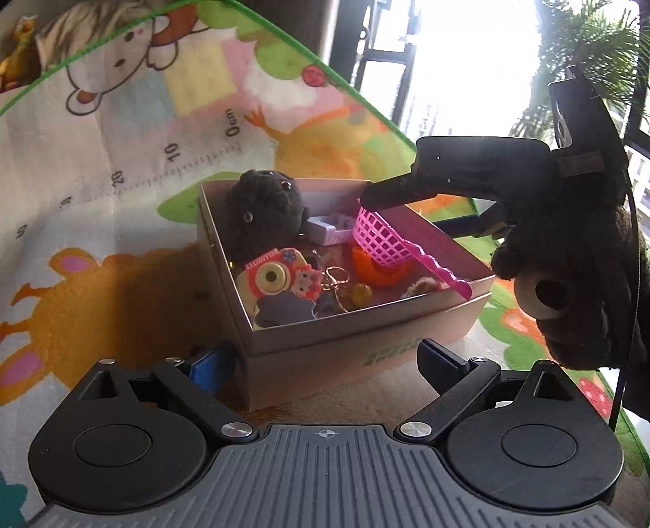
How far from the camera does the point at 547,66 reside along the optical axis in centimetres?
117.1

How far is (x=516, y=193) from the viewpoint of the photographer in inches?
4.80

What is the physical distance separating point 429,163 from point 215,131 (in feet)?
1.250

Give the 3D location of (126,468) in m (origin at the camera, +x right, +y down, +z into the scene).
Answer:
(-0.039, 0.040, 0.040)

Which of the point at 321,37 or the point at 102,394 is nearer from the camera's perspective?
the point at 102,394

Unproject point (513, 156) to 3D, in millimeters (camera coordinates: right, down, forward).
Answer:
(89, -53, 117)

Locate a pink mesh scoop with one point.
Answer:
[380,240]

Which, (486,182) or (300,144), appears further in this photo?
(300,144)

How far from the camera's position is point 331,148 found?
0.463 metres

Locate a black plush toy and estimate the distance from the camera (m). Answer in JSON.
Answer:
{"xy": [262, 215], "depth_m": 0.226}

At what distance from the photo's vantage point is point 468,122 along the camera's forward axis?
2.150m

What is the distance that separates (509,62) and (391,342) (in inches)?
103.29

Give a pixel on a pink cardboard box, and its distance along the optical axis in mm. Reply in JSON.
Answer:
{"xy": [325, 349], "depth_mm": 143}

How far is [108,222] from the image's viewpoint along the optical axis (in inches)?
11.45

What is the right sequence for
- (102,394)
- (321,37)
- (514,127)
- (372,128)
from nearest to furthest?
1. (102,394)
2. (372,128)
3. (321,37)
4. (514,127)

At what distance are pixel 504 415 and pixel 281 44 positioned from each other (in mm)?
522

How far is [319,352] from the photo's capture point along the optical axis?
14.3cm

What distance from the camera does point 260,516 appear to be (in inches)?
1.44

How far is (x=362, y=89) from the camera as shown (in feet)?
9.598
